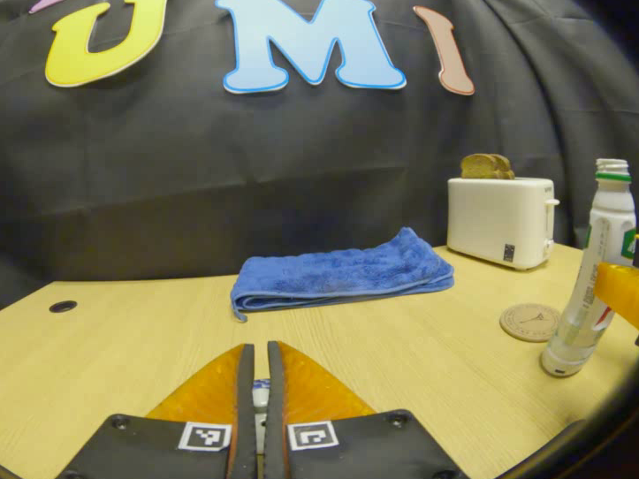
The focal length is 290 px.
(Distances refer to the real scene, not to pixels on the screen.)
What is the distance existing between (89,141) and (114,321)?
15.26 inches

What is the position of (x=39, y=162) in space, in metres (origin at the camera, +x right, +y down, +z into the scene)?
(-0.553, -0.176, 0.336)

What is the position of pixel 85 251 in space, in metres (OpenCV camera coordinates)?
(-0.485, 0.038, 0.444)

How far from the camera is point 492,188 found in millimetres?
450

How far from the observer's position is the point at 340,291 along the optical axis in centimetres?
41.8

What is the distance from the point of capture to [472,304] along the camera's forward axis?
0.368m

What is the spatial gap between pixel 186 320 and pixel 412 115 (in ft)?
2.037

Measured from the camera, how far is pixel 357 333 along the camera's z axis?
0.332 meters

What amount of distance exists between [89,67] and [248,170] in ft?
1.443

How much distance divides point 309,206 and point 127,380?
44.5cm

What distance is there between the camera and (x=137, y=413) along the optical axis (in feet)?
0.553

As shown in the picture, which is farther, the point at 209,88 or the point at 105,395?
the point at 209,88

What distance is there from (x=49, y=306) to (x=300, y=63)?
0.735m

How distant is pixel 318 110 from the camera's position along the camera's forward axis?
0.491 meters

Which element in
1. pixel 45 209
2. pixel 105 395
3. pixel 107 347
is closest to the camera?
pixel 105 395

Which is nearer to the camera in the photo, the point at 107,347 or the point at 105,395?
the point at 105,395

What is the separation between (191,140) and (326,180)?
268mm

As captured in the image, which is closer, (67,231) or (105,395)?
(105,395)

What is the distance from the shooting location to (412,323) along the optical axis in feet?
1.125

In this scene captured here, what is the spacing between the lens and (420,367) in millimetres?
252

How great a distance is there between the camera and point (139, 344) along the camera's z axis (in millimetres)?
283

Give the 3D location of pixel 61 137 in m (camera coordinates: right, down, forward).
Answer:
(-0.494, -0.230, 0.345)

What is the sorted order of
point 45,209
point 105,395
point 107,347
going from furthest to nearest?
1. point 45,209
2. point 107,347
3. point 105,395
